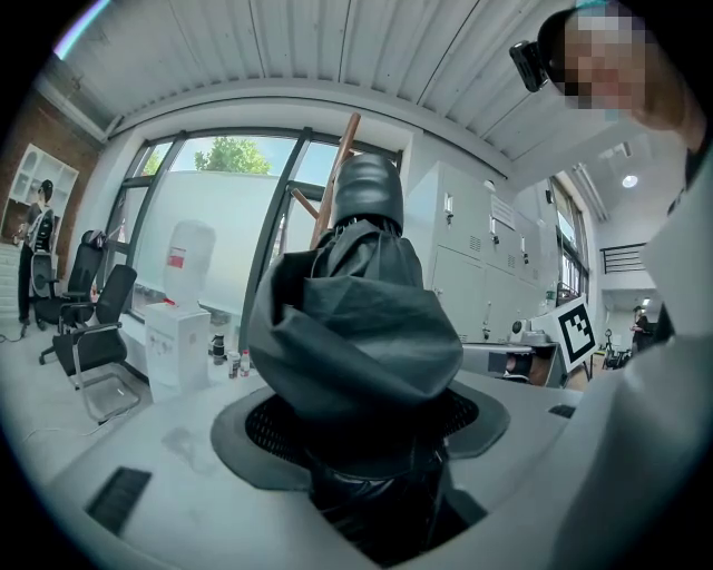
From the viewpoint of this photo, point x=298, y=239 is 1328 mm away.
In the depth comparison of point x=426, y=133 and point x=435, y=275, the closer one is point x=435, y=275.
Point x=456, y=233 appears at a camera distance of 659 mm.
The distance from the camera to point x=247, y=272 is 1187 mm.
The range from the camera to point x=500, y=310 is 690 mm.
